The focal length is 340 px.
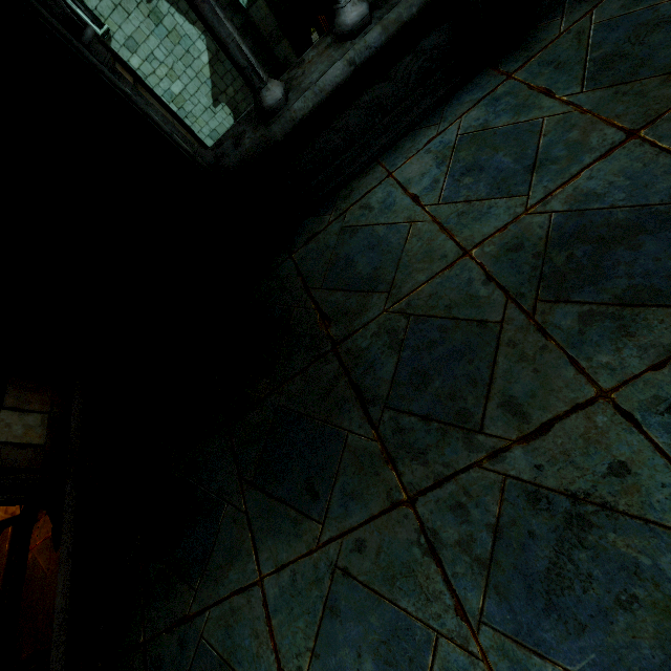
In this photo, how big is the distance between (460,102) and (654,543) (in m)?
3.81

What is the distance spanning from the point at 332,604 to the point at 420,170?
371 centimetres

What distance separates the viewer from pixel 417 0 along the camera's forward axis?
280cm

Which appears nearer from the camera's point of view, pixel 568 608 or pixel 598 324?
pixel 568 608

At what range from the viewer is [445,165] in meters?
3.19

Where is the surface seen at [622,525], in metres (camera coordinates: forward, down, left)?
(1.74, 0.98, -1.48)

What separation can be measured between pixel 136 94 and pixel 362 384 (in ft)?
10.0

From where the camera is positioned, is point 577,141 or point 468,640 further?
point 577,141

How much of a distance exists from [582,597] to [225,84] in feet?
50.4

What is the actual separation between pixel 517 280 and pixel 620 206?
2.62ft

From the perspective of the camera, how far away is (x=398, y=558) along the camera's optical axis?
7.17 feet

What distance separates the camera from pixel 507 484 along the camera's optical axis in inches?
80.3

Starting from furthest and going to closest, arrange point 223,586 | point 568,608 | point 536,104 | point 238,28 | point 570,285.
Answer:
1. point 238,28
2. point 536,104
3. point 223,586
4. point 570,285
5. point 568,608

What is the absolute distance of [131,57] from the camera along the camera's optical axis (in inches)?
419

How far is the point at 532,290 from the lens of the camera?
7.80ft

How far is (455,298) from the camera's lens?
2646 mm

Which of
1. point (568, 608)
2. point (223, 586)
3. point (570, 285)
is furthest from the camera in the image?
point (223, 586)

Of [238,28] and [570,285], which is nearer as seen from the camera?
[570,285]

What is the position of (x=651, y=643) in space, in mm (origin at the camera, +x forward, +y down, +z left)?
(1551, 1422, -1461)

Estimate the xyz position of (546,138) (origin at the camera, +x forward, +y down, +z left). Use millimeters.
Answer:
(2758, -1616, -1737)

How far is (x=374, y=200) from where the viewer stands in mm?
3480

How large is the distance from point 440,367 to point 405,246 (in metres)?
1.20

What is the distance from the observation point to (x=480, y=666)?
1.81 metres
